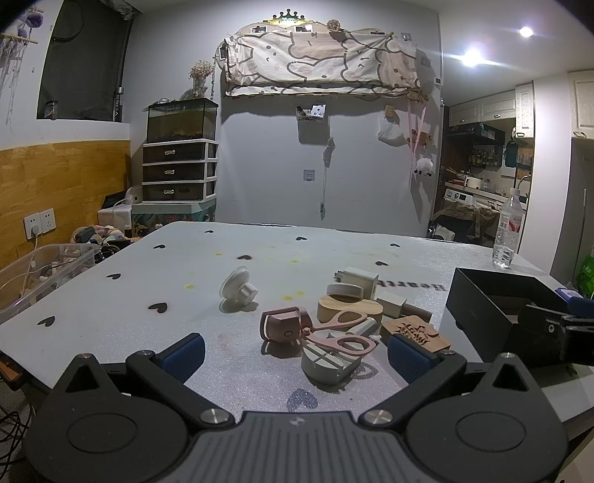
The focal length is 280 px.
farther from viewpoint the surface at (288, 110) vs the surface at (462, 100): The surface at (462, 100).
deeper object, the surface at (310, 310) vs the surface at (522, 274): The surface at (522, 274).
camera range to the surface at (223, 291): 37 cm.
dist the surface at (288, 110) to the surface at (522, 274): 118 cm.
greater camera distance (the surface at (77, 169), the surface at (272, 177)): The surface at (272, 177).
